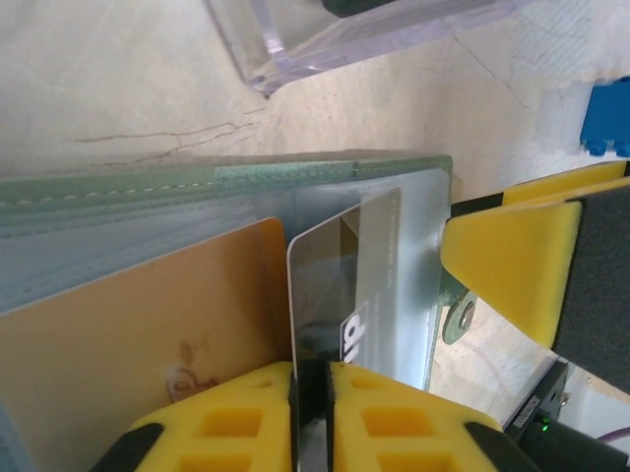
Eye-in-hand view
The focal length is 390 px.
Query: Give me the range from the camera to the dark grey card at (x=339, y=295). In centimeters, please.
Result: 9.8 centimeters
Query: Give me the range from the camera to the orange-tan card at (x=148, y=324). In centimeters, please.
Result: 7.3 centimeters
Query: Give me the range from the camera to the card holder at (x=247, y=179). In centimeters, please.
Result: 8.6 centimeters
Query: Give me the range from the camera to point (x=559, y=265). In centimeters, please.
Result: 8.8 centimeters
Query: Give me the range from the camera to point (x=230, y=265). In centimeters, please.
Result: 8.3 centimeters
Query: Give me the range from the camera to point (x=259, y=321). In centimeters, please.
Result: 9.0 centimeters
